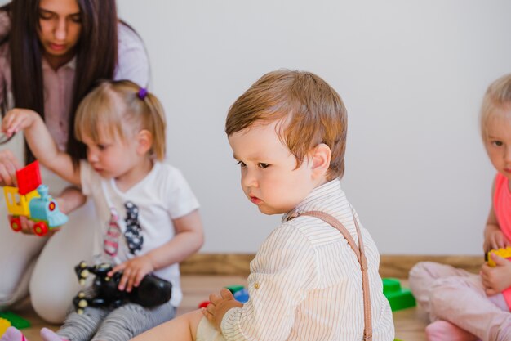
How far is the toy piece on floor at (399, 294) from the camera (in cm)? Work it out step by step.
Opposite edges: (389, 277), (405, 309)
True size ≈ 8.7 cm
Size in pixels = sqrt((405 - 389)^2 + (309 - 277)^2) = 36 px
Focal length ≈ 700 px
Depth = focal length * true size / size in pixels = 700 * 8.7 / 36 = 169.2 cm
